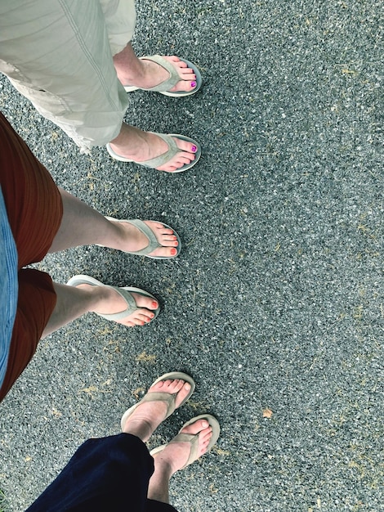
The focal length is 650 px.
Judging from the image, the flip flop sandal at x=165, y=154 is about 25 cm long.
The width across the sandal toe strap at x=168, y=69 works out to 10 cm.
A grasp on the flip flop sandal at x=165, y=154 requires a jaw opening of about 11 cm.
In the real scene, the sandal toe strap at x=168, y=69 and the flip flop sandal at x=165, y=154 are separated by 24 cm, point to point.
